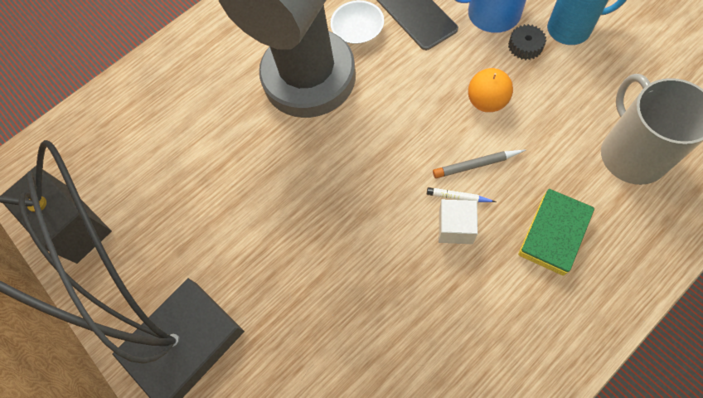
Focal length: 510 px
Q: Given the bowl located at (357, 21) and the pen located at (457, 195), return the one farther from the camera.
A: The bowl.
Q: In this picture, how far from the camera is the gear located at (526, 41)? Use centimetres.
A: 74.9 cm.
Q: What distance separates point (469, 55) from the camera? Use centimetres.
A: 77.2 cm.
Q: Tell me which of point (666, 332) and point (341, 268) is more distant from the lens.
A: Point (666, 332).
Q: camera to the sponge located at (556, 232) distance pls
Use centimetres.
A: 63.1 cm.
Q: Checking: how far is point (342, 189) from my camera right now? Use centimetres.
A: 70.4 cm.
Q: depth from camera for point (597, 2)
Use centimetres.
A: 68.4 cm.
